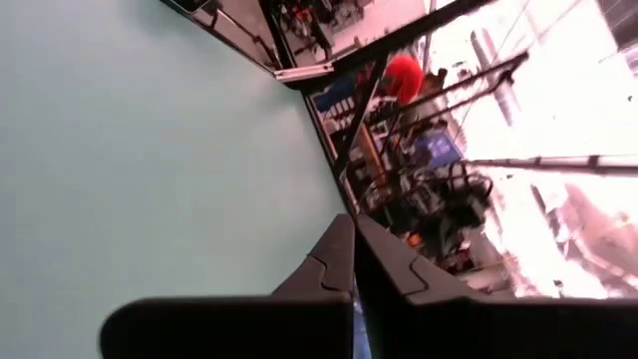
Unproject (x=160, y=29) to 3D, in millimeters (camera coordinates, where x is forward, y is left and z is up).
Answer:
(359, 173, 168)

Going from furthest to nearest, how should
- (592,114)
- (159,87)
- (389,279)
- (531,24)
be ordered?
(531,24) > (592,114) > (159,87) > (389,279)

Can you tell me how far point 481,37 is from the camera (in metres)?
4.053

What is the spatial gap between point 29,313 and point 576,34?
456.1cm

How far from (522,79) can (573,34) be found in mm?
797

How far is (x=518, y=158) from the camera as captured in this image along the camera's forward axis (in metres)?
4.219

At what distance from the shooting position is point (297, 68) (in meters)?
0.823

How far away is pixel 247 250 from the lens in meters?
0.340

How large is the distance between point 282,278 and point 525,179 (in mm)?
4853

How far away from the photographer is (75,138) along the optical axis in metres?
0.211

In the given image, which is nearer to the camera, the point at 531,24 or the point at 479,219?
the point at 479,219

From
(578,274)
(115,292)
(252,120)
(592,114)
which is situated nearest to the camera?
(115,292)

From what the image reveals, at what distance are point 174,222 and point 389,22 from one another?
387.1 cm

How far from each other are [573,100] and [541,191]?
124.2cm

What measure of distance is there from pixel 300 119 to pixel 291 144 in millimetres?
152

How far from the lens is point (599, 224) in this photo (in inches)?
151.89

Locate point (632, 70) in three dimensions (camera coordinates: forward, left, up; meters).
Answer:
(2.956, -2.896, 1.009)

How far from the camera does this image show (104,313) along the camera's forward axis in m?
0.184

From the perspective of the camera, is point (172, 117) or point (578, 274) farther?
point (578, 274)

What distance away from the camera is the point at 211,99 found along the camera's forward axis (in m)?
0.401

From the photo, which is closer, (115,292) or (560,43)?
(115,292)

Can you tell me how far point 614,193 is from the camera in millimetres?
3661

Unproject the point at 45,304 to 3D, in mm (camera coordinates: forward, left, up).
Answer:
(160, 135, -62)
